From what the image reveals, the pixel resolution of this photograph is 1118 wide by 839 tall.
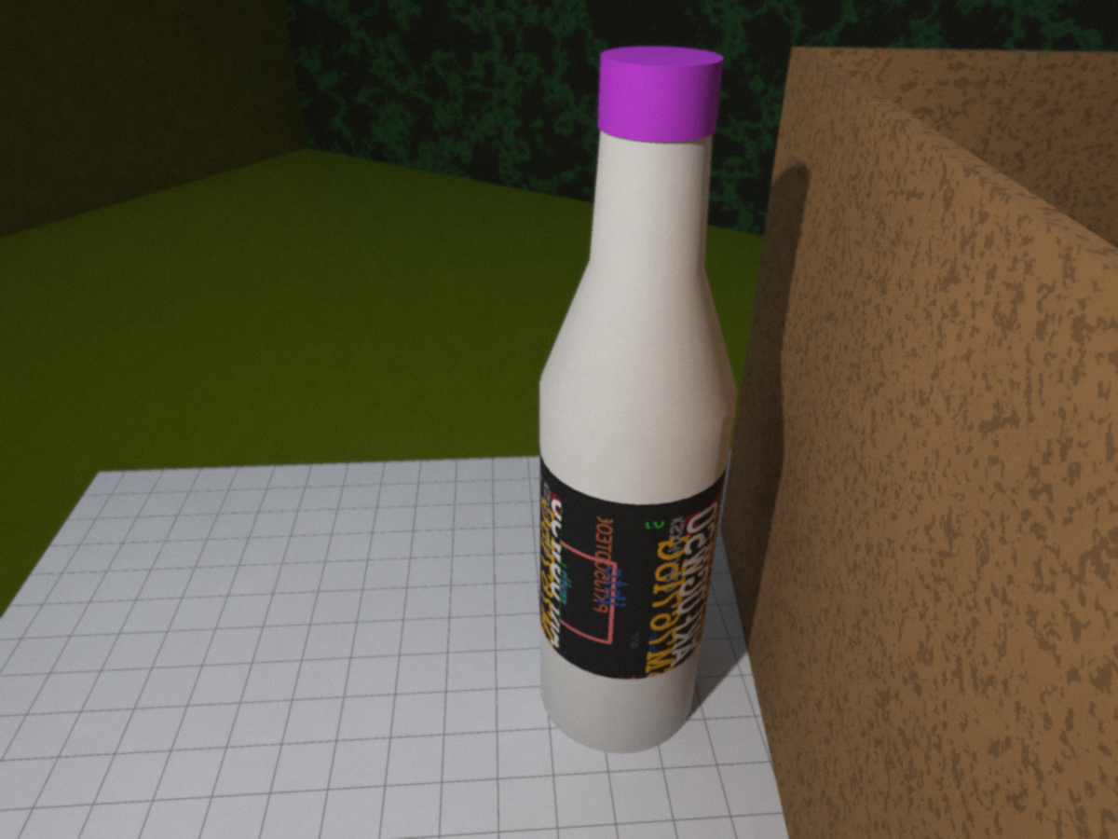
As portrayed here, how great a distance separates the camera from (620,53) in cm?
20.5

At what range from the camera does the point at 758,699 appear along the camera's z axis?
0.320 m

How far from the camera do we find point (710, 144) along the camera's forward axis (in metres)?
0.209

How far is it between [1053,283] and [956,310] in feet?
0.107

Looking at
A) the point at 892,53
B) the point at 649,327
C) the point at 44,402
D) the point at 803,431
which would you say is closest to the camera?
the point at 649,327

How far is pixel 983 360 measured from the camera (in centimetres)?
15.2

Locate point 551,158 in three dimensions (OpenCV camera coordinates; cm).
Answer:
(-3.4, -113.2, 358.2)

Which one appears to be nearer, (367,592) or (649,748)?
(649,748)

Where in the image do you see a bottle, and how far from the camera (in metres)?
(635,419), 0.226 metres

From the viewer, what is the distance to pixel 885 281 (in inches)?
7.87

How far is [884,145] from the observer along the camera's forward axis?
0.202m

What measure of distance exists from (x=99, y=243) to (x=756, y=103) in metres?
2.505

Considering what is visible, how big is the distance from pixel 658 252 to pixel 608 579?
0.103 m

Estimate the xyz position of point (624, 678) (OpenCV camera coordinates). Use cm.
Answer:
(2.2, 8.8, 27.9)

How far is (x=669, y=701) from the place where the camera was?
293 mm

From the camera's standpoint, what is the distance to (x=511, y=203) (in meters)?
3.557

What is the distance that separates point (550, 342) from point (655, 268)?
7.351ft

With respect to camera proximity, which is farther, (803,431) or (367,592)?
(367,592)
